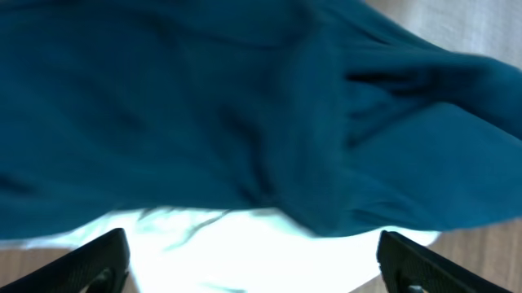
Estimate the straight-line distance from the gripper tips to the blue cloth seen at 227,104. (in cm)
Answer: 11.2 centimeters
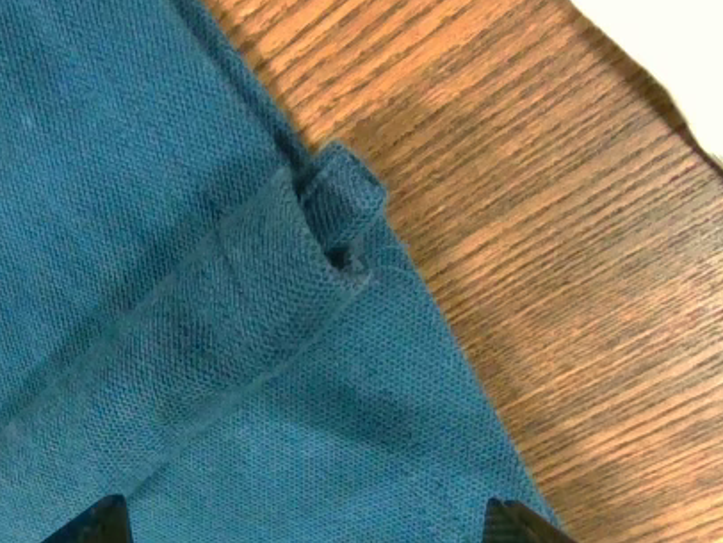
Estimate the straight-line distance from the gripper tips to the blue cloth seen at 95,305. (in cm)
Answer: 7.0 centimeters
